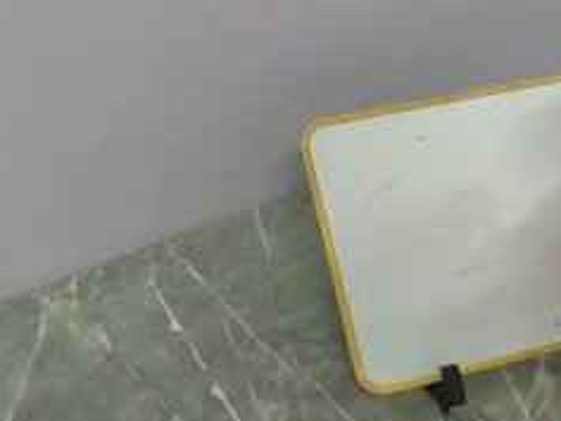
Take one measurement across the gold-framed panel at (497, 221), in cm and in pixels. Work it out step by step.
Real size ≈ 20.8 cm
Endpoints: (471, 93), (525, 357)
Size in the image = √((525 − 471)² + (357 − 93)²) = 269 px
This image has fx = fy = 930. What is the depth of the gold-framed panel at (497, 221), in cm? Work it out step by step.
Distance from the camera = focal length × real size ÷ size in the image = 930 × 20.8 ÷ 269 = 71.9 cm
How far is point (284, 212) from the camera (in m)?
0.844
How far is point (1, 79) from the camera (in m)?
0.628
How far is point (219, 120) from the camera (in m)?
0.748
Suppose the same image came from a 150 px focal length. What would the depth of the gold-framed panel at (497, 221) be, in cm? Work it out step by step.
Distance from the camera = focal length × real size ÷ size in the image = 150 × 20.8 ÷ 269 = 11.6 cm
